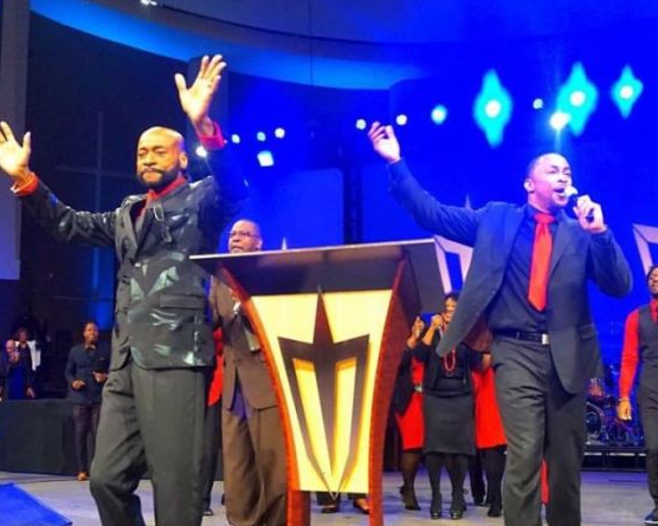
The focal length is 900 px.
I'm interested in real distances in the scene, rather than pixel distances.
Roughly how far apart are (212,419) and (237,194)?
781 mm

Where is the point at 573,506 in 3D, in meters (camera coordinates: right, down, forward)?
(1.01, 1.01, 3.75)

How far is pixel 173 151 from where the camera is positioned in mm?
3262

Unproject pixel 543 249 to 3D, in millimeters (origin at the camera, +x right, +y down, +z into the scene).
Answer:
(899, -54, 3816)

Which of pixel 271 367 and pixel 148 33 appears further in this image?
pixel 148 33

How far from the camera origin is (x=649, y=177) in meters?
12.9

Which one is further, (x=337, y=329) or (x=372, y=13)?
(x=372, y=13)

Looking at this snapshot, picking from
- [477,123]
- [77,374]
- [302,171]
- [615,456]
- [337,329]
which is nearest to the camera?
[337,329]

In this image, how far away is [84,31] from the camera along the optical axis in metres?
18.1

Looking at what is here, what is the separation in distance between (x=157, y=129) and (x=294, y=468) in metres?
1.34

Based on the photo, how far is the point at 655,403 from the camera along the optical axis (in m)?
6.19

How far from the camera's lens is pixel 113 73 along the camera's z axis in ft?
60.1

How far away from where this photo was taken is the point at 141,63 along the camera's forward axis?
733 inches

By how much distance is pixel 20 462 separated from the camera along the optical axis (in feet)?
36.1

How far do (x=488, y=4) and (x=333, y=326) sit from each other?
15386 mm

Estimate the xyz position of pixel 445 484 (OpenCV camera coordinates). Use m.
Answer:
(1.23, 2.34, 9.55)

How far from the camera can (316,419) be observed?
288 centimetres

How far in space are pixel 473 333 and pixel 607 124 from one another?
10.0m

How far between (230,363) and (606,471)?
7.66 m

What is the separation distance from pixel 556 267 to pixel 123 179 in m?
15.4

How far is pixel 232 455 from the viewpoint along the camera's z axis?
17.1 ft

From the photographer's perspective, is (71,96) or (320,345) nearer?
(320,345)

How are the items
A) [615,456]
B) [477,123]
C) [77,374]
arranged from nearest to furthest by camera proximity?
[77,374] → [615,456] → [477,123]
